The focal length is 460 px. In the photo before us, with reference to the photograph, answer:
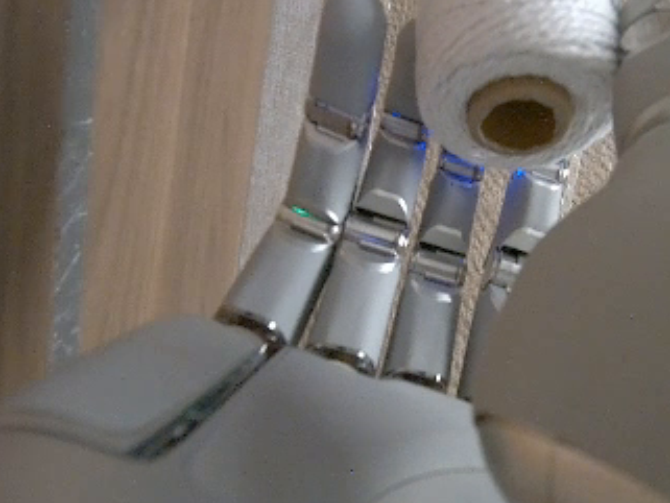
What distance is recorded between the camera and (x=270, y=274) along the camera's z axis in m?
0.104

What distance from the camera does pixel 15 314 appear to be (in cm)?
20.9

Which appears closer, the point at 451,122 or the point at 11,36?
the point at 451,122

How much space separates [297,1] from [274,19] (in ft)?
0.082

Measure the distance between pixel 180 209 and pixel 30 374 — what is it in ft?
0.431

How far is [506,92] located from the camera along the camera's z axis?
0.090 meters

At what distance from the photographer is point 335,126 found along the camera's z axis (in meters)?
0.113

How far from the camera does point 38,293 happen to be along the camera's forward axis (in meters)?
0.218

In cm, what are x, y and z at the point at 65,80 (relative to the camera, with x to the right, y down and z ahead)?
(-9.7, -6.0, 20.7)

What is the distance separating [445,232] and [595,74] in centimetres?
5.2

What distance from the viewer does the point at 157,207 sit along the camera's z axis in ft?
0.985

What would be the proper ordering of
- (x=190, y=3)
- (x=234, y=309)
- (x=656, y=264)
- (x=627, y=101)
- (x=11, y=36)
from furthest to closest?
(x=190, y=3) → (x=11, y=36) → (x=234, y=309) → (x=627, y=101) → (x=656, y=264)

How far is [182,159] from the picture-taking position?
0.319 m

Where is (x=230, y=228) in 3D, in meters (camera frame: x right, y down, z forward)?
(-0.083, -0.018, 0.432)

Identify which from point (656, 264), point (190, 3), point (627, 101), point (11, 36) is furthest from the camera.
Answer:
point (190, 3)

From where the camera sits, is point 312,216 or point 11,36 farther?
point 11,36

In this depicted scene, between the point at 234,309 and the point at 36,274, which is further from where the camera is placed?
the point at 36,274

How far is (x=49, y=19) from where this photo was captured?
0.194m

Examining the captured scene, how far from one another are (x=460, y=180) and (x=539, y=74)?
4.1 cm

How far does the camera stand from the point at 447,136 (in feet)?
0.340

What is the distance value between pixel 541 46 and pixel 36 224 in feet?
0.643

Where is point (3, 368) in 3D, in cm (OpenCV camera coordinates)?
(-11.9, 4.1, 20.7)

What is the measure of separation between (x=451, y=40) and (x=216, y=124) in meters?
0.287
